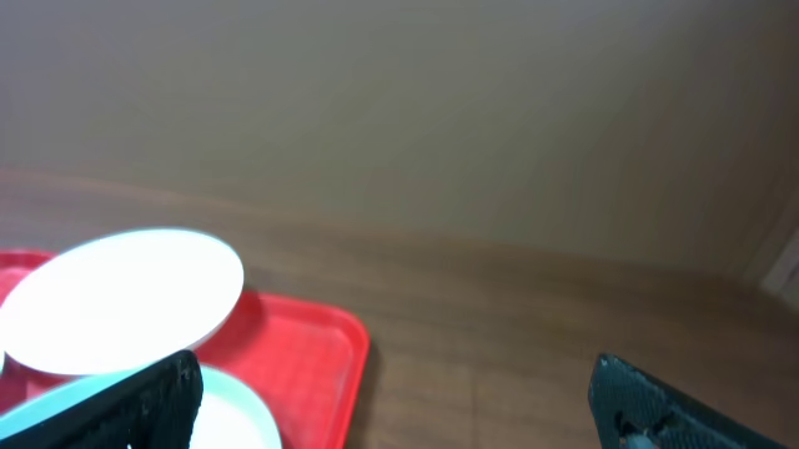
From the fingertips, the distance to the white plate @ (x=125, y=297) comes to 0.394 m.
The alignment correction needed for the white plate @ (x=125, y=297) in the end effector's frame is 0.263 m to the left and 0.155 m down.
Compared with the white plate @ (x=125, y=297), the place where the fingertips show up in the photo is lower.
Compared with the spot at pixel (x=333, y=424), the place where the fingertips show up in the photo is higher.
